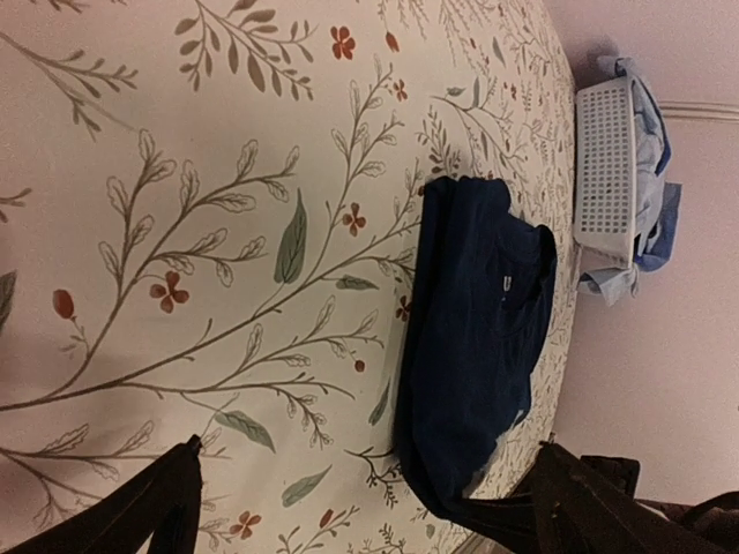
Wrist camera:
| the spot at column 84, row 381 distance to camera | 8.8 cm. |
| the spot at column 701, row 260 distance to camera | 59.2 cm. |
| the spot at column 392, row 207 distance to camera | 19.1 cm. |
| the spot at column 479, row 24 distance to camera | 26.0 cm. |
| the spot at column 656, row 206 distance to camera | 57.6 cm. |
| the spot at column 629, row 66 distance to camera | 47.3 cm. |
